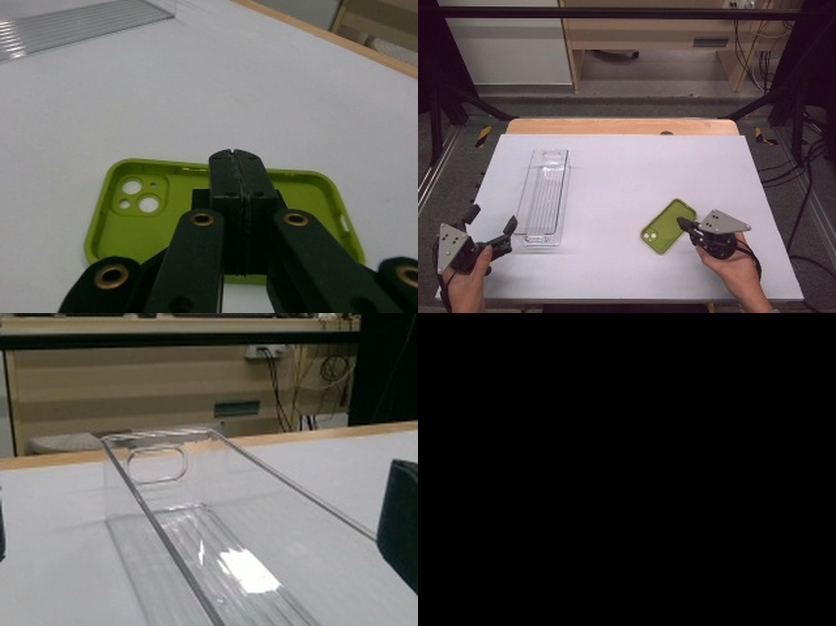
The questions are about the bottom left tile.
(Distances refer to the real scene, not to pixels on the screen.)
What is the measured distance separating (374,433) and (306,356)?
1.12m

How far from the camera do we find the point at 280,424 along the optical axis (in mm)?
1817

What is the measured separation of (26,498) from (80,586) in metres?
0.15

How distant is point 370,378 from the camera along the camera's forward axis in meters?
1.53

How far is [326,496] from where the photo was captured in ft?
1.37

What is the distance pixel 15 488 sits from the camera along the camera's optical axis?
380mm

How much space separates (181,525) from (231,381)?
4.490 ft

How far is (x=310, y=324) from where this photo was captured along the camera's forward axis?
1.65 metres

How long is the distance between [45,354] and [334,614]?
4.299 feet

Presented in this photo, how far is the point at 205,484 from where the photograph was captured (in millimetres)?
364

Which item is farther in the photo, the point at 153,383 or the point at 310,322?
the point at 310,322

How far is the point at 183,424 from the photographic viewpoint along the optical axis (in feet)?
5.44

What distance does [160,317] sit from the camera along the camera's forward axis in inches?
59.07

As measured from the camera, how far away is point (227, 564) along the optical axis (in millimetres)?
295

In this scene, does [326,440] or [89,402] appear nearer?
[326,440]

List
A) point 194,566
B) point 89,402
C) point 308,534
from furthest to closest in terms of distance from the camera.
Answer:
point 89,402 → point 194,566 → point 308,534

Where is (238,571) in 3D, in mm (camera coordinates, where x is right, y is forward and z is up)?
(19, 287, -71)

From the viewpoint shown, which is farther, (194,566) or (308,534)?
(194,566)

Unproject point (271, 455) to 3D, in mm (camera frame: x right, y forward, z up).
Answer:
(75, 511, 18)

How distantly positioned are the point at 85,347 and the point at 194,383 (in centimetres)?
59.3

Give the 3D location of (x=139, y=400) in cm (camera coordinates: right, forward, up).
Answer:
(-27.4, 152.7, 26.9)

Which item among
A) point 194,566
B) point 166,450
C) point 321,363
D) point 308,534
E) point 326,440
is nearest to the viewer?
point 308,534

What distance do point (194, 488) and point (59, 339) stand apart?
854mm
